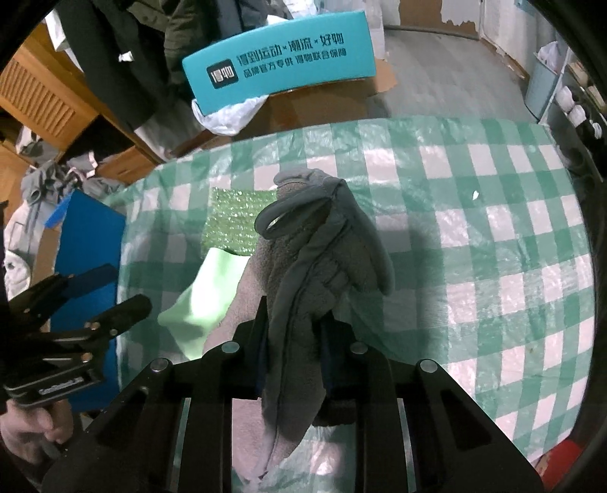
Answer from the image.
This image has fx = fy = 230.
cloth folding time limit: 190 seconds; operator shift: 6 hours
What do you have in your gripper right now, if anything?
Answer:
My gripper's jaws are on a soft grey fabric item with a loop.
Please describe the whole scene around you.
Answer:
I'm looking down at a table with a green and white checked covering, where a grey fabric item lies by a pale green cloth and a textured green piece. Another black gripper and a hand are at the left, near a blue box. Beyond the table there are a turquoise box with white lettering on its side, dark clothes and a grey floor.
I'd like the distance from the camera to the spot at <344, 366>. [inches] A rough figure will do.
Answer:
~3 inches
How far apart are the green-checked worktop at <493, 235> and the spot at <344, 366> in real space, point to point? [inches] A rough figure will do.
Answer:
~8 inches
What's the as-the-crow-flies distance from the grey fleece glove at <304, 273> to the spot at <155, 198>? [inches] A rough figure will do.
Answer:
~11 inches
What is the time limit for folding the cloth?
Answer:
The time limit for folding the cloth is 190 seconds.
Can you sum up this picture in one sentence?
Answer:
A black gripper is at a grey fabric item with a loop, above a table covered in a green and white checked cloth.
